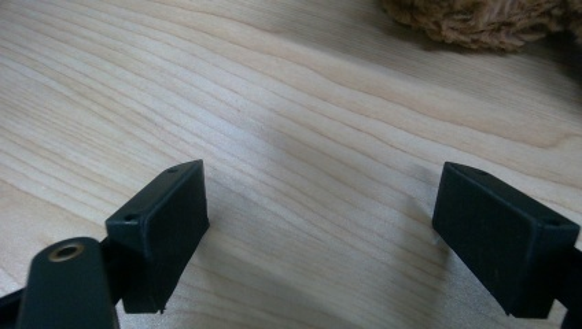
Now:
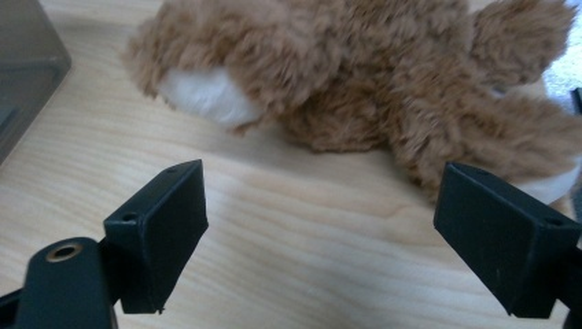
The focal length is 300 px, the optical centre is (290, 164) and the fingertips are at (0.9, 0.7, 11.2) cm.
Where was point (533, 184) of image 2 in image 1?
out of view
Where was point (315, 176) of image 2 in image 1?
[429, 79]
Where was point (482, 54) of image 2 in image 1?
out of view
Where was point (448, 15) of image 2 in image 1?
out of view
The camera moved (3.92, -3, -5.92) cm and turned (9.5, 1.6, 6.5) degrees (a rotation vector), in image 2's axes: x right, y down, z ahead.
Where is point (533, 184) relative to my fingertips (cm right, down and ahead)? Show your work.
Match in image 1: out of view, so can't triangulate
Depth ≈ 14.3 cm
Right of the camera = (x − centre x) × depth ÷ focal length = (533 − 290) × 14.3 ÷ 300 = 11.6 cm
Down from the camera = (y − centre y) × depth ÷ focal length = (184 − 164) × 14.3 ÷ 300 = 1.0 cm
From the fingertips = (right, down, depth) − fingertips = (11.6, 1.0, 14.3) − (0.9, 0.7, 11.2) = (10.7, 0.3, 3.1) cm
Would the fingertips close on that exact spot? no
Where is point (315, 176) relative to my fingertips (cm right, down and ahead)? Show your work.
Match in image 1: (429, 79)
Lens distortion: small
Without the rotation = (429, 79) rotated by (-9.5, -1.6, -6.5) degrees = (407, 118)
Disparity in x = 407 − 315 = 92 px
Pixels from centre = 407 − 290 = 117 px
Depth = (focal length × move right − pixels from centre × move ahead) ÷ disparity = (300 × 3.92 − 117 × (-5.92)) ÷ 92 = (1176 − (-692.64)) ÷ 92 = 1868.64 ÷ 92 = 20.3 cm
Right of the camera = (x − centre x) × depth ÷ focal length = (315 − 290) × 20.3 ÷ 300 = 1.7 cm
Down from the camera = (y − centre y) × depth ÷ focal length = (176 − 164) × 20.3 ÷ 300 = 0.8 cm
From the fingertips = (right, down, depth) − fingertips = (1.7, 0.8, 20.3) − (0.9, 0.7, 11.2) = (0.8, 0.1, 9.1) cm
Would the fingertips close on that exact spot? no
